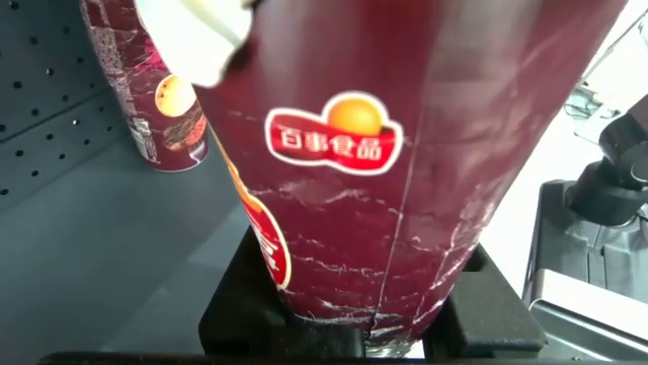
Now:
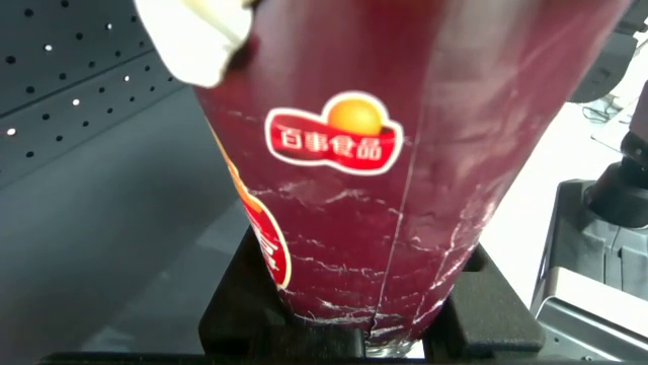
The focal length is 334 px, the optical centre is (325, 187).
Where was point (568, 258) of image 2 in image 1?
[553, 259]
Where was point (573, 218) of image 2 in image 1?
[556, 219]
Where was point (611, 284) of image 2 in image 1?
[596, 284]
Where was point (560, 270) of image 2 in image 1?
[546, 272]
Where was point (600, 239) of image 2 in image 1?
[583, 239]
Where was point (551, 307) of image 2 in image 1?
[539, 310]
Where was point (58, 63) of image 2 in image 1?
[29, 99]
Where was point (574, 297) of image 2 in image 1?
[561, 299]
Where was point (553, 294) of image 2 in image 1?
[540, 296]
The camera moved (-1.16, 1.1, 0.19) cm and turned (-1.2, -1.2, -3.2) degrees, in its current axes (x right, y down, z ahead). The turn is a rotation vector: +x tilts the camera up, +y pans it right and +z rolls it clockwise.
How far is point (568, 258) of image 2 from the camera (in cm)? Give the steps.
In image 1: (553, 259)
Lens distortion: small
With the camera's turn undone = (553, 259) rotated by (1.2, 1.2, 3.2) degrees = (558, 266)
Shift in x = 558 - 568 = -10 px
Pixels from centre = 558 - 325 = 233 px
Depth = (focal length · move right - pixels from centre · move ahead) / shift = (334 · (-1.16) - 233 · 0.19) / (-10) = (-387.44 - 44.27) / (-10) = -431.71 / (-10) = 43.2 cm
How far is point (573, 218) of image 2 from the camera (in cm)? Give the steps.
In image 1: (556, 219)
Lens distortion: small
With the camera's turn undone = (556, 219) rotated by (1.2, 1.2, 3.2) degrees = (564, 226)
Shift in x = 564 - 573 = -9 px, too small to triangulate
Depth by eye ≈ 46.7 cm
